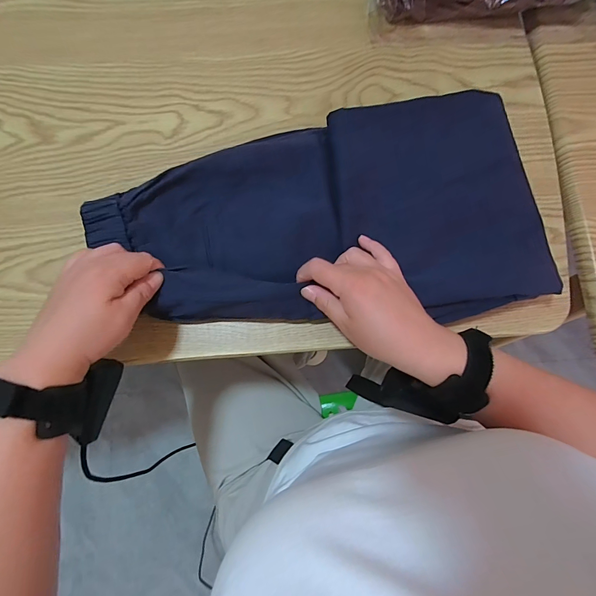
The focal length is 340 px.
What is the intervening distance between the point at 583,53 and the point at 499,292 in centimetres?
32.8

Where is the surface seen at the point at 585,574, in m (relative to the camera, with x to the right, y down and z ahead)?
(0.122, 0.118, 0.143)

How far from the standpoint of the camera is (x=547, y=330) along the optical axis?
339mm

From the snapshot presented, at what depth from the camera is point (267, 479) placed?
1.422 ft

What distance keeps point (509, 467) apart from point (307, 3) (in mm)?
535

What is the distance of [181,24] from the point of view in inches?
16.39

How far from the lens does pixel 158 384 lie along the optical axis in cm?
105.6

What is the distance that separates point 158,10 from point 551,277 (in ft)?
1.796

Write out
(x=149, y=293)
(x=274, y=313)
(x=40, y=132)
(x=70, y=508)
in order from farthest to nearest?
(x=70, y=508), (x=40, y=132), (x=274, y=313), (x=149, y=293)

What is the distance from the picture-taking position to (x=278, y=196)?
34.6cm

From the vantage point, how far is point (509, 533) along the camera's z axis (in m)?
0.166

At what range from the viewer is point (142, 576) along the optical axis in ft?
3.181

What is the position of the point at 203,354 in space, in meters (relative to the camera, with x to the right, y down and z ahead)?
(-0.095, 0.057, 0.336)

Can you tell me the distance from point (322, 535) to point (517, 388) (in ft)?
0.587

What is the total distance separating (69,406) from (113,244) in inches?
5.56

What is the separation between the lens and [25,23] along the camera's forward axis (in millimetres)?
414

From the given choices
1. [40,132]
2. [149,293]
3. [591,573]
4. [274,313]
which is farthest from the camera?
[40,132]

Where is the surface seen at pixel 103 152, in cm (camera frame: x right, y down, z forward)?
(-22.0, -16.4, 38.0)

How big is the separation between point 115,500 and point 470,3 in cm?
131.9

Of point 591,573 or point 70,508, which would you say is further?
point 70,508

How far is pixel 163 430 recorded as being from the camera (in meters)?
1.031

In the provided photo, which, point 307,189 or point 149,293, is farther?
point 307,189
